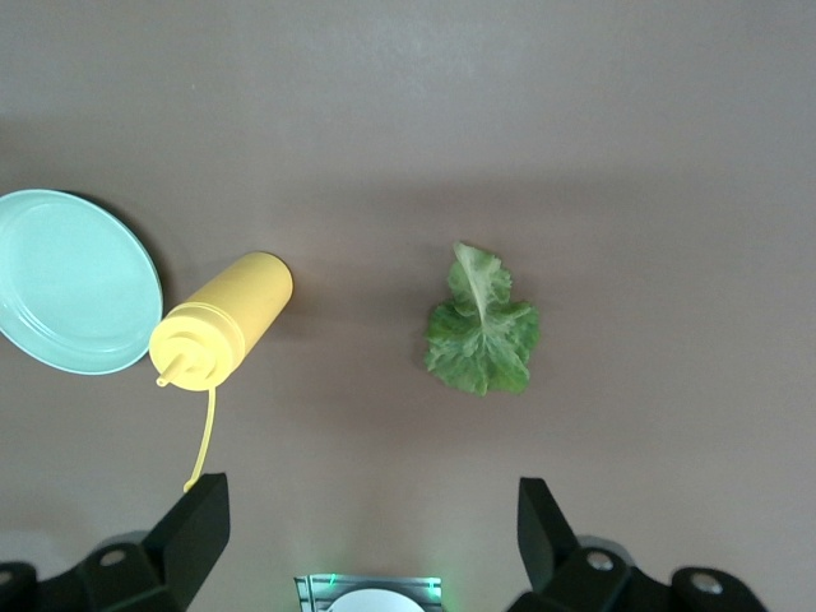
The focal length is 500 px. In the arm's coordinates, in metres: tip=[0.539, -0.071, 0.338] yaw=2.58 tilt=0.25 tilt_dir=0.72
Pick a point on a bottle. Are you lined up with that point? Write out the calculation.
Bottle: pixel (202, 341)
Going straight down, the gripper lands at: (421, 246)
Gap right in the image ≈ -0.148 m
Gap up in the image ≈ -0.028 m
Image right, in the arm's axes = (cos(yaw), sin(yaw)) = (cos(2.58), sin(2.58)) = (-0.846, 0.533)
Image up, in the arm's axes = (-sin(yaw), cos(yaw)) = (-0.533, -0.846)
Move = gap right · image right + gap up · image up = -0.148 · (-0.846, 0.533) + (-0.028) · (-0.533, -0.846) = (0.140, -0.055) m
Target = tip + move = (0.539, -0.071) + (0.140, -0.055) = (0.679, -0.126) m
Length of the move = √(0.140² + (-0.055)²) = 0.150 m
Lined up (within 0.02 m)? 0.150 ≥ 0.02, so no
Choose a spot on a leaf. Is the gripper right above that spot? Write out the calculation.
Leaf: pixel (482, 334)
Going straight down, the gripper lands at: (421, 246)
Gap right in the image ≈ 0.061 m
Gap up in the image ≈ -0.084 m
Image right, in the arm's axes = (cos(yaw), sin(yaw)) = (cos(2.58), sin(2.58)) = (-0.846, 0.533)
Image up, in the arm's axes = (-sin(yaw), cos(yaw)) = (-0.533, -0.846)
Move = gap right · image right + gap up · image up = 0.061 · (-0.846, 0.533) + (-0.084) · (-0.533, -0.846) = (-0.007, 0.104) m
Target = tip + move = (0.539, -0.071) + (-0.007, 0.104) = (0.532, 0.033) m
Length of the move = √((-0.007)² + 0.104²) = 0.104 m
Lined up (within 0.02 m)? 0.104 ≥ 0.02, so no
